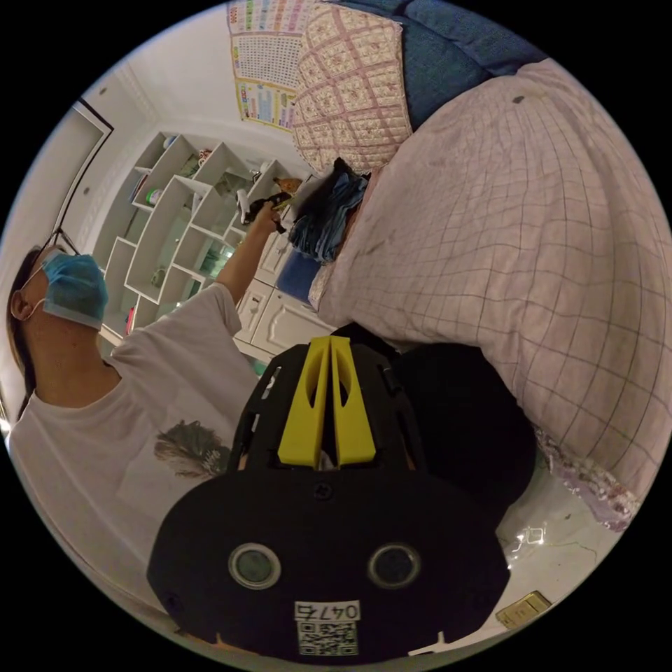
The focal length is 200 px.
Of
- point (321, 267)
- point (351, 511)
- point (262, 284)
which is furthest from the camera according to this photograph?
point (262, 284)

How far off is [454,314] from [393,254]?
8.63 inches

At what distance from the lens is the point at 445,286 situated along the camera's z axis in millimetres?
194

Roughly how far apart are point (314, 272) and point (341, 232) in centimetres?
52.0

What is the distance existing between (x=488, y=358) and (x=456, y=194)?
23.5cm

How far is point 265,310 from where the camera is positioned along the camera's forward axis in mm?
2124

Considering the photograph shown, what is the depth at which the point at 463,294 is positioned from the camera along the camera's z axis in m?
0.170

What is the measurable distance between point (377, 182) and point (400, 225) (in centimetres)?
77.5

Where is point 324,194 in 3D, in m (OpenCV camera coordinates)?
(-0.074, -0.892, 0.974)

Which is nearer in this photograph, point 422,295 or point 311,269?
point 422,295

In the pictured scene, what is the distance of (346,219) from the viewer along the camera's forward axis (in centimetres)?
105.5

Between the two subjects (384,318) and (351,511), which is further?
(384,318)

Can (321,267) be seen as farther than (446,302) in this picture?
Yes

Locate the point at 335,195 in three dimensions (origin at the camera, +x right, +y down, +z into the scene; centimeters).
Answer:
(-0.7, -88.3, 97.8)

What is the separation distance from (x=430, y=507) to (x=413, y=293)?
253mm

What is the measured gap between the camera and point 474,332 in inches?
6.32

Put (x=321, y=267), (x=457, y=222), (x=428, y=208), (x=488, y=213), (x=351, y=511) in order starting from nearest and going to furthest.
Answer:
(x=351, y=511), (x=488, y=213), (x=457, y=222), (x=428, y=208), (x=321, y=267)

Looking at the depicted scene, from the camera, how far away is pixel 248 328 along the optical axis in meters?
2.156

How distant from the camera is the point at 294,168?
170.8cm

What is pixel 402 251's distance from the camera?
316mm

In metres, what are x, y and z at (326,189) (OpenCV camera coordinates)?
(-0.061, -0.922, 0.961)

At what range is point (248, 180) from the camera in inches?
89.98

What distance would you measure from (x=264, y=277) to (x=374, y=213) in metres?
1.645
